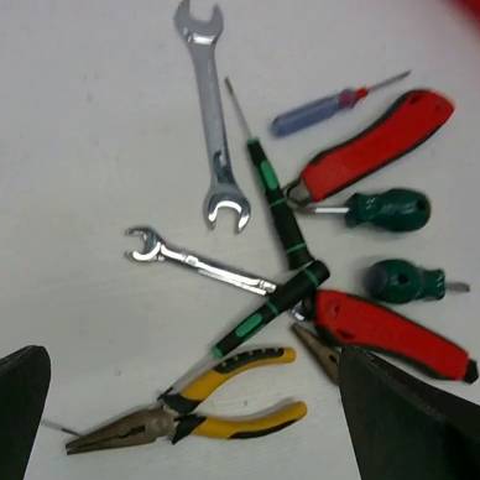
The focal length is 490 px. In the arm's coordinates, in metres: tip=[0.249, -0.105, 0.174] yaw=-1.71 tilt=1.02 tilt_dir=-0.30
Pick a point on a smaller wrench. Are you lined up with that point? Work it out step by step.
Smaller wrench: pixel (156, 250)
Going straight down, the gripper lands at: (135, 359)
Error right in the picture ~ 0.012 m
Error up in the picture ~ 0.072 m
Picture right, in the arm's axes = (cos(yaw), sin(yaw)) = (cos(-1.71), sin(-1.71)) = (-0.139, -0.990)
Picture up, in the arm's axes = (-sin(yaw), cos(yaw)) = (0.990, -0.139)
Move = error right * picture right + error up * picture up = 0.012 * (-0.139, -0.990) + 0.072 * (0.990, -0.139) = (0.070, -0.022) m
New position = tip + move = (0.249, -0.105) + (0.070, -0.022) = (0.319, -0.127) m
Distance to move = sqrt(0.070**2 + (-0.022)**2) = 0.073 m
Lined up (within 0.02 m)? 0.073 >= 0.02, so no
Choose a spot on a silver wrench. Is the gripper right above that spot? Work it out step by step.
Silver wrench: pixel (201, 36)
Going straight down, the gripper lands at: (135, 359)
Error right in the picture ~ 0.041 m
Error up in the picture ~ 0.231 m
Picture right, in the arm's axes = (cos(yaw), sin(yaw)) = (cos(-1.71), sin(-1.71)) = (-0.139, -0.990)
Picture up, in the arm's axes = (-sin(yaw), cos(yaw)) = (0.990, -0.139)
Move = error right * picture right + error up * picture up = 0.041 * (-0.139, -0.990) + 0.231 * (0.990, -0.139) = (0.223, -0.073) m
New position = tip + move = (0.249, -0.105) + (0.223, -0.073) = (0.472, -0.178) m
Distance to move = sqrt(0.223**2 + (-0.073)**2) = 0.235 m
Lined up (within 0.02 m)? 0.235 >= 0.02, so no
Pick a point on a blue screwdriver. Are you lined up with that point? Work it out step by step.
Blue screwdriver: pixel (308, 114)
Going straight down, the gripper lands at: (135, 359)
Error right in the picture ~ 0.121 m
Error up in the picture ~ 0.179 m
Picture right, in the arm's axes = (cos(yaw), sin(yaw)) = (cos(-1.71), sin(-1.71)) = (-0.139, -0.990)
Picture up, in the arm's axes = (-sin(yaw), cos(yaw)) = (0.990, -0.139)
Move = error right * picture right + error up * picture up = 0.121 * (-0.139, -0.990) + 0.179 * (0.990, -0.139) = (0.160, -0.145) m
New position = tip + move = (0.249, -0.105) + (0.160, -0.145) = (0.409, -0.250) m
Distance to move = sqrt(0.160**2 + (-0.145)**2) = 0.216 m
Lined up (within 0.02 m)? 0.216 >= 0.02, so no
